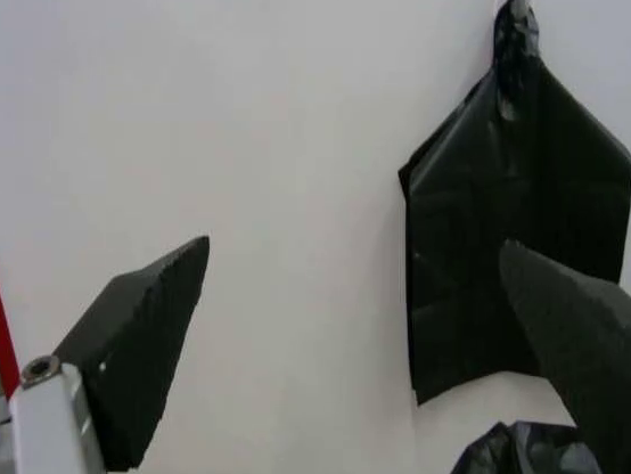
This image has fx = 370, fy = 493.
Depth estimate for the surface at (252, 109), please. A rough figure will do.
Approx. 509 mm.

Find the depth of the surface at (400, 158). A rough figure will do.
Approx. 524 mm.

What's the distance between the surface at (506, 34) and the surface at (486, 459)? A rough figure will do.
Approx. 388 mm.

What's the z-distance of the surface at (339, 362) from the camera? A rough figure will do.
Approx. 585 mm.

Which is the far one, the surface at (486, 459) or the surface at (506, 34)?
The surface at (506, 34).

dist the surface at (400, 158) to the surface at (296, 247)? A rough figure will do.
Approx. 178 mm.

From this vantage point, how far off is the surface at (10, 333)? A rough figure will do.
Approx. 568 mm.

